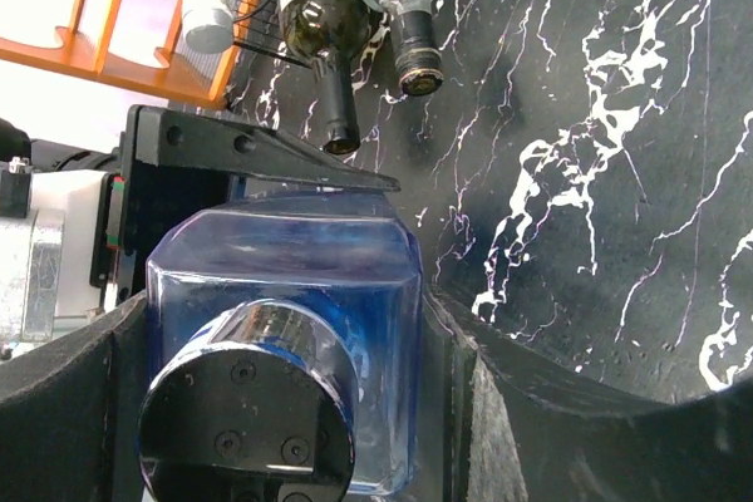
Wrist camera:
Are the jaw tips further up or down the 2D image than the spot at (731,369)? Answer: Up
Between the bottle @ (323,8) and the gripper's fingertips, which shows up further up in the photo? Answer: The bottle @ (323,8)
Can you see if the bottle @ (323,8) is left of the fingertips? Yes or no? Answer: No
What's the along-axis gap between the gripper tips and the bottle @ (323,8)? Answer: Around 12.5 inches
